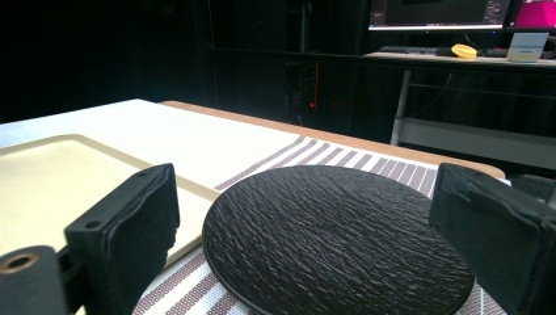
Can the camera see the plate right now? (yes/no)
yes
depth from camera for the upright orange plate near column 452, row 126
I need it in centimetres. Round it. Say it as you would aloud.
upright orange plate not found
